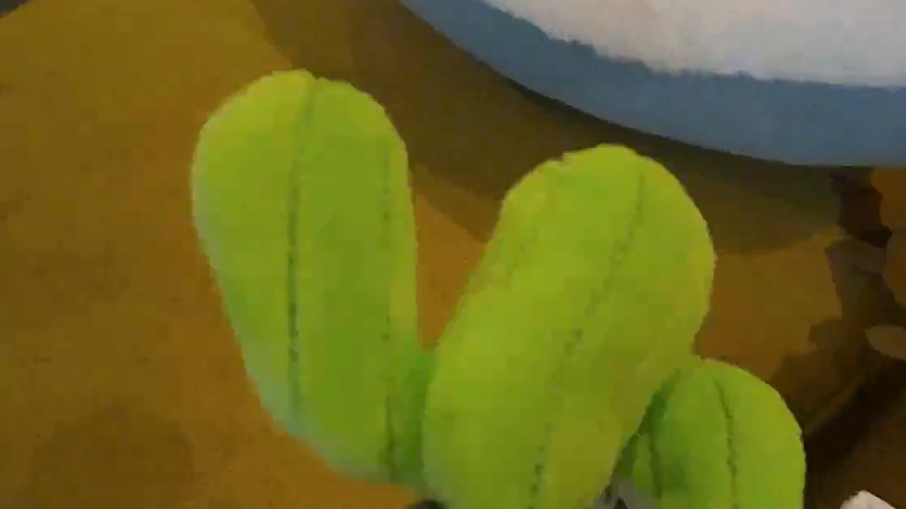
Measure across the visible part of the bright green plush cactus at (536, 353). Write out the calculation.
True size ≈ 6.2 cm
Opposite edges: (339, 468), (711, 252)
Size in pixels = √((711 − 339)² + (468 − 252)²) = 430 px
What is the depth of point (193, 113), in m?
0.352
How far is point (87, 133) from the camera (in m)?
0.338
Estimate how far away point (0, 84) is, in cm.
35.2
